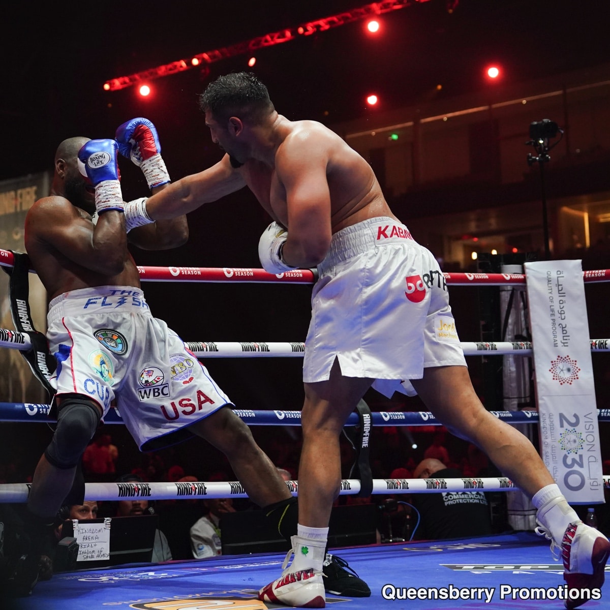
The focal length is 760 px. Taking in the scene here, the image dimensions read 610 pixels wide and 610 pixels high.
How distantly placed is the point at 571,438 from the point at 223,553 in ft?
4.70

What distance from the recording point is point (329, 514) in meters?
1.73

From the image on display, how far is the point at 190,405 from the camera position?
208 centimetres

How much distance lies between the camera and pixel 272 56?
874 centimetres

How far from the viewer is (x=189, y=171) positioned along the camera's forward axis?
9.77m

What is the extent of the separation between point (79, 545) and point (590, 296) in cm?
779

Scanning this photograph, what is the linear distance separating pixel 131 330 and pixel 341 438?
6284mm

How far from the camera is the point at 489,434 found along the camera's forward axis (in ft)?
5.68

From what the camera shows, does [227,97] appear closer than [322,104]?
Yes

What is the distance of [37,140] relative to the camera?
27.8 ft

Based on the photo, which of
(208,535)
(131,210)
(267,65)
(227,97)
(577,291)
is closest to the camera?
(227,97)

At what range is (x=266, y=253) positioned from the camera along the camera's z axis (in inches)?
73.7

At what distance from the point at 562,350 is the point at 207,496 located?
1510mm

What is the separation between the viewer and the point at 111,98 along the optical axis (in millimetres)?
9109

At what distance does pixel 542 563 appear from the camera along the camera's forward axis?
7.10ft

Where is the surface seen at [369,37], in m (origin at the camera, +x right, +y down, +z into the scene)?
(0.78, -3.26, 9.26)

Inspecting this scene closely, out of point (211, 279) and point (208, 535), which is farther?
point (208, 535)

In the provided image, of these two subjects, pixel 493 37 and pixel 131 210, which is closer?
pixel 131 210

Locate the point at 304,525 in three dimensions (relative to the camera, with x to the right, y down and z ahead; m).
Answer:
(0.00, 0.49, 1.70)

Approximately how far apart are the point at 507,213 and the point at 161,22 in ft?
15.6

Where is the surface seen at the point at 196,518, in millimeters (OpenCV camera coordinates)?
(-638, 1260, 4492)

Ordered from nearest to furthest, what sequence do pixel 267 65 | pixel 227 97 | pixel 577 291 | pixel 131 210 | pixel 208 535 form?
pixel 227 97 → pixel 131 210 → pixel 577 291 → pixel 208 535 → pixel 267 65

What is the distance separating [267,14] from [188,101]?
1528 mm
